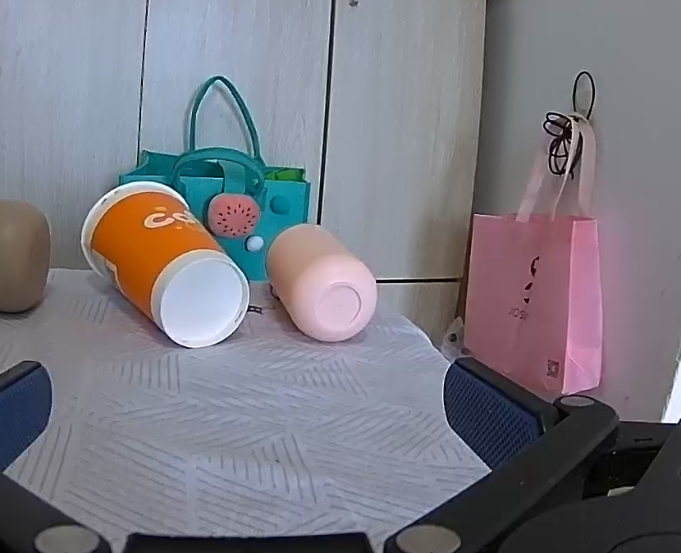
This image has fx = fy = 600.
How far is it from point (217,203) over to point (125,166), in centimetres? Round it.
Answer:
27 cm
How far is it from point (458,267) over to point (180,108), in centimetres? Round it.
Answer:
68 cm
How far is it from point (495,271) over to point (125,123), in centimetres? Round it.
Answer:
71 cm
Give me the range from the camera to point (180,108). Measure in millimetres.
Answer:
1047 mm
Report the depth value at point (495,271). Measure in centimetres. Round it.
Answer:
106 cm
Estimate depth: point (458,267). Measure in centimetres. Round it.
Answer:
134 cm
